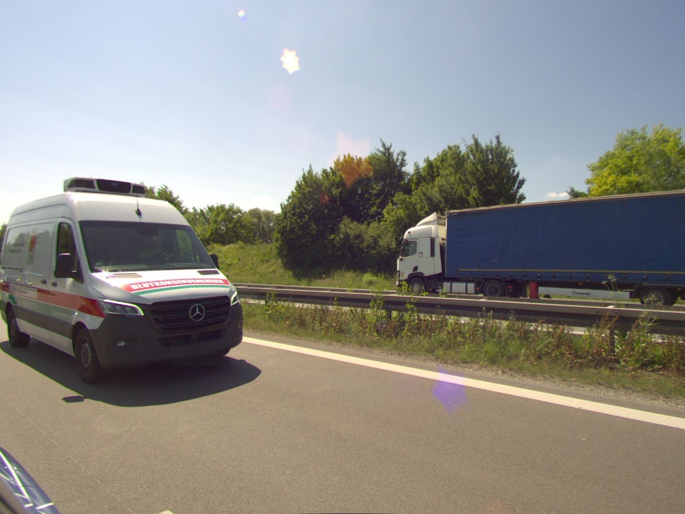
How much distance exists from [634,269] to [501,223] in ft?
16.6

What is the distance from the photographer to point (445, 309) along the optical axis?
7.45 meters

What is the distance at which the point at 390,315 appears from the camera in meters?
9.42

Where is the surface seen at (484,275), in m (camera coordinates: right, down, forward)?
(6.16, 0.77, 18.36)

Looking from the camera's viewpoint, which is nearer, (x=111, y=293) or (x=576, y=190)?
(x=111, y=293)

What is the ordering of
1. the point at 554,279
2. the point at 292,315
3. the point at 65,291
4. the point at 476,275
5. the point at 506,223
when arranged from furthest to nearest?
1. the point at 476,275
2. the point at 506,223
3. the point at 554,279
4. the point at 292,315
5. the point at 65,291

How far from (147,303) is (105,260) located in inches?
74.7

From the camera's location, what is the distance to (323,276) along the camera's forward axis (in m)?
40.0

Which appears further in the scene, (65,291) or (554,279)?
(554,279)

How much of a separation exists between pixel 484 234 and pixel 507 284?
225 centimetres

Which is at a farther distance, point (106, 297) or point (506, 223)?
point (506, 223)

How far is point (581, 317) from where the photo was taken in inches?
240

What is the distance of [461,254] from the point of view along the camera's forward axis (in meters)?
19.2

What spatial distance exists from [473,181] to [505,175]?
8.04ft

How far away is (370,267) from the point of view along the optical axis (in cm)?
3801

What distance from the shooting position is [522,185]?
3074 cm

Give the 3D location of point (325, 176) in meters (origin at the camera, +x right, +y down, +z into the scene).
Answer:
(-1.94, -8.85, 48.38)

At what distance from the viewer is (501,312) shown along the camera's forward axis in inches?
270

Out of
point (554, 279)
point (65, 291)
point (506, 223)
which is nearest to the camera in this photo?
point (65, 291)

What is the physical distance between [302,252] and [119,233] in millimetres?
35185

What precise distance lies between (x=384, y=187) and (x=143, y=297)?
127 feet

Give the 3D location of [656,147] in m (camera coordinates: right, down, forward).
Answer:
(19.23, -6.52, 25.77)

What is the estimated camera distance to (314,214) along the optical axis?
4289cm
